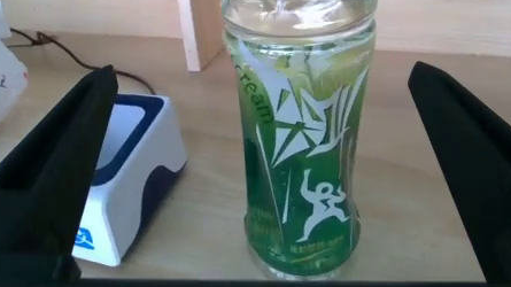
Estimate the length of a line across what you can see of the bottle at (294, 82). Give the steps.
Actual size ≈ 5.5 cm
Endpoints: (238, 82), (365, 82)
Size in the image = 365 - 238 = 127 px
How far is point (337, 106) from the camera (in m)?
0.160
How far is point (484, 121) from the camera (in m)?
0.094
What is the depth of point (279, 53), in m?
0.148
